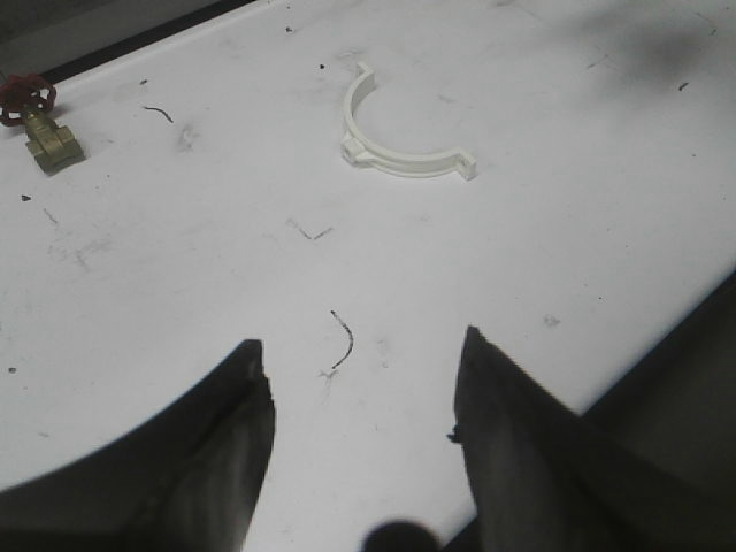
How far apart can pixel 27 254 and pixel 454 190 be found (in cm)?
32.2

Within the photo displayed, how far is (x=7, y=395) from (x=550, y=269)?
0.368 meters

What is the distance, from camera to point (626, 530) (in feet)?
0.199

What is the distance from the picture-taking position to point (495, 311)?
1.280 feet

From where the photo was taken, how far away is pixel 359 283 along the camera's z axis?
401mm

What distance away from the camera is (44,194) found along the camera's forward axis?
441 millimetres

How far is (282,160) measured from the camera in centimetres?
46.5

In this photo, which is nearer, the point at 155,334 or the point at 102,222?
the point at 155,334

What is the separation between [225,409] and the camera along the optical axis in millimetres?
89

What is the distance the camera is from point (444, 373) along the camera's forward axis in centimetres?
36.5

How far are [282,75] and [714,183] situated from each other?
1.245 feet

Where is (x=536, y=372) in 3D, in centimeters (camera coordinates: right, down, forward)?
(10.9, 7.9, 36.7)

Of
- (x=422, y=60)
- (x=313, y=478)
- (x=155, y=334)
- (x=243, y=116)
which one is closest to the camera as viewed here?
(x=313, y=478)

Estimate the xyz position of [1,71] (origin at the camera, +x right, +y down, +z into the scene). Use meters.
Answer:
(-0.312, -0.152, 0.483)

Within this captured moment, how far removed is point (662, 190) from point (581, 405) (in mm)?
202

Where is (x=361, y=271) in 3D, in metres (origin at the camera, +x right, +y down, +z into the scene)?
(-0.005, 0.016, 0.406)

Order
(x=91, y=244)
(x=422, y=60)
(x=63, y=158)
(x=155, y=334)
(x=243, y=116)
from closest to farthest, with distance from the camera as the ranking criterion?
(x=155, y=334) < (x=91, y=244) < (x=63, y=158) < (x=243, y=116) < (x=422, y=60)

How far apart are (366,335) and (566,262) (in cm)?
15.8

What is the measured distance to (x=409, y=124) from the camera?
490 mm

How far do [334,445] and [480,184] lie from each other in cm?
23.3

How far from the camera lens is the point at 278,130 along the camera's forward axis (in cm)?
48.3

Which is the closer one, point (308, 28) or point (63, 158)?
point (63, 158)

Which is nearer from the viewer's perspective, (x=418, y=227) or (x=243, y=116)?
(x=418, y=227)
